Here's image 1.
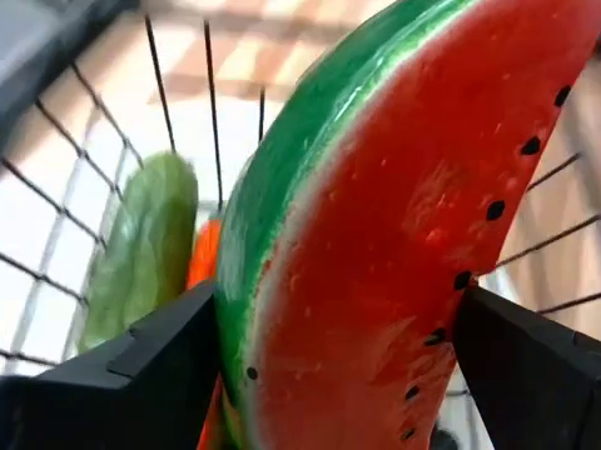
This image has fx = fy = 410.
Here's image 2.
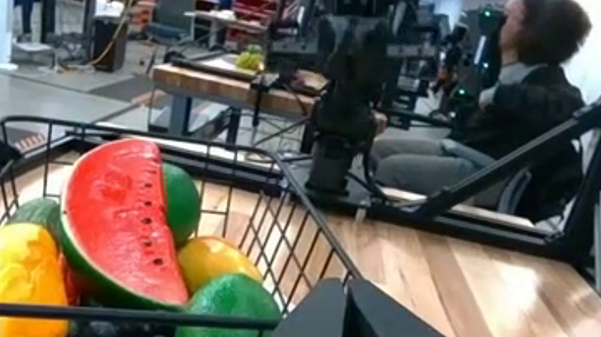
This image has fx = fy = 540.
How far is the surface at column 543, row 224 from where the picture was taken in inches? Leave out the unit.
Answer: 33.8
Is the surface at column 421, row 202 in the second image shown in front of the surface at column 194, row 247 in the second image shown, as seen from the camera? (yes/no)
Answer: no
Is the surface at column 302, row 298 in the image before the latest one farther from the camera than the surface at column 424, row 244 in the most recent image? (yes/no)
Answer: no
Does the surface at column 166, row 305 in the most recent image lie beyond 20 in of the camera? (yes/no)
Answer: no
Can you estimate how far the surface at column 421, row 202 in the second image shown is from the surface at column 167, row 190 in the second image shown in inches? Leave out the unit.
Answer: 18.5
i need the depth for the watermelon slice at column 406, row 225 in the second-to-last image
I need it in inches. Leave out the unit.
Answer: 3.0
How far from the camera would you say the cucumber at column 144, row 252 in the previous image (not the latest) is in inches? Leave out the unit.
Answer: 7.5
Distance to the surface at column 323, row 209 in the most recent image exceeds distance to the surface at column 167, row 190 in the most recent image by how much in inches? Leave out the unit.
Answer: 14.7
